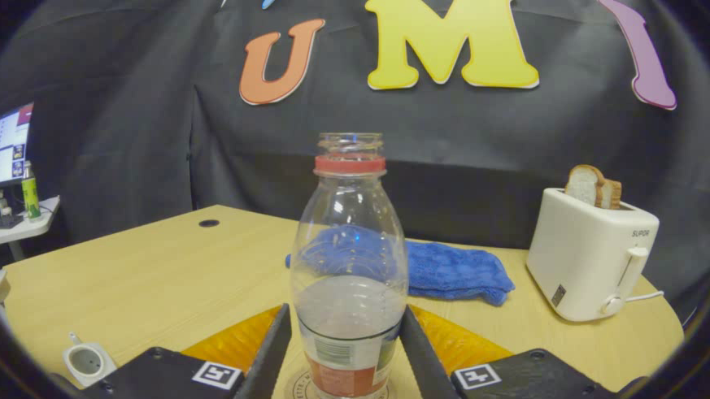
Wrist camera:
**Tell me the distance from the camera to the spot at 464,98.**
Close to 44.1 cm.

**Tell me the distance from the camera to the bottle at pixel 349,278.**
Close to 10.5 cm.

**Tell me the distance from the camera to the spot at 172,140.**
Close to 96.1 cm.

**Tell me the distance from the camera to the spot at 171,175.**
Close to 98.2 cm.

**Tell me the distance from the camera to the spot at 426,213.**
Close to 53.2 cm.

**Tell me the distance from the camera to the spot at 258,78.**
Close to 74.3 cm.

